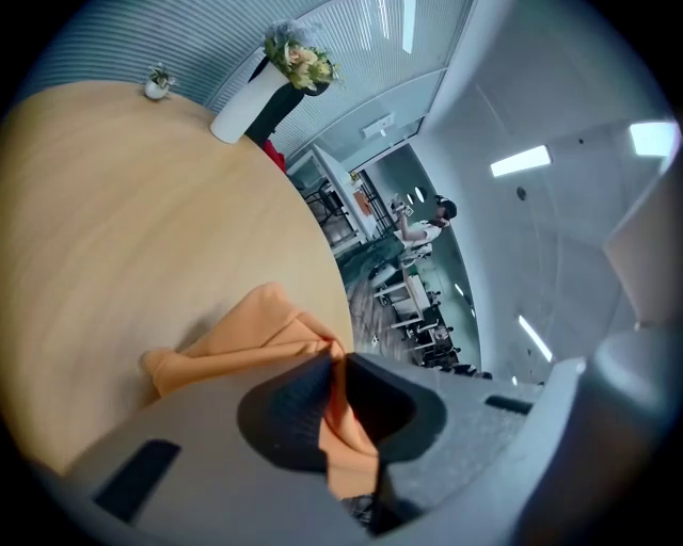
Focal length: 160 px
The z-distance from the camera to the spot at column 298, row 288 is 354mm.
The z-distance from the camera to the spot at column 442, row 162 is 2642mm.
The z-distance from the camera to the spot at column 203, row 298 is 174mm.
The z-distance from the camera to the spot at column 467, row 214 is 2883mm.
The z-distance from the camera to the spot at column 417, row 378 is 63mm.
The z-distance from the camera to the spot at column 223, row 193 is 270mm.
